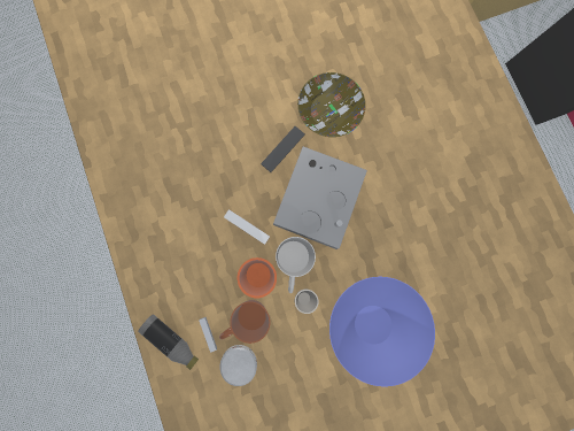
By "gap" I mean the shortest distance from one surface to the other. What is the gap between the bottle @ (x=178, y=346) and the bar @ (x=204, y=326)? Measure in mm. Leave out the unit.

30

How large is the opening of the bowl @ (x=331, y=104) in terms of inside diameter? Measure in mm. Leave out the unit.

167

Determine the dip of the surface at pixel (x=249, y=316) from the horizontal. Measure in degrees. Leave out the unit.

0

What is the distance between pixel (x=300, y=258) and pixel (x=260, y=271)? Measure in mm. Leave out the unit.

104

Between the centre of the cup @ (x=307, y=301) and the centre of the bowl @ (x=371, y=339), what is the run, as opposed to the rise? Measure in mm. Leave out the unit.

176

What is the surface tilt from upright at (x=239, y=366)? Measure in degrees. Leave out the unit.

90

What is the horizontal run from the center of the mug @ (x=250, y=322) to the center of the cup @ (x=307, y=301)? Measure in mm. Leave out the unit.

133

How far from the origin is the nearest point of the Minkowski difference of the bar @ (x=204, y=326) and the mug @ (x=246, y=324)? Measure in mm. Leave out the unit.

34

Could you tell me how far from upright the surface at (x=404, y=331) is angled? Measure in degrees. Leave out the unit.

49

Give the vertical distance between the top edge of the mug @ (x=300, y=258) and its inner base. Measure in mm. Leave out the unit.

83

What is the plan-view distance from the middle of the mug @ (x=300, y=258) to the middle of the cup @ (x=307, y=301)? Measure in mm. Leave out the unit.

104

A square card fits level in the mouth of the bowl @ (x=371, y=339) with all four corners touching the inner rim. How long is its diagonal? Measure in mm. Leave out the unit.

231

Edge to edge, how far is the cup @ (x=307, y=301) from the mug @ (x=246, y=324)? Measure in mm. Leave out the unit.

64

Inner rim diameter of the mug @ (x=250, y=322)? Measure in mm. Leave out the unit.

82

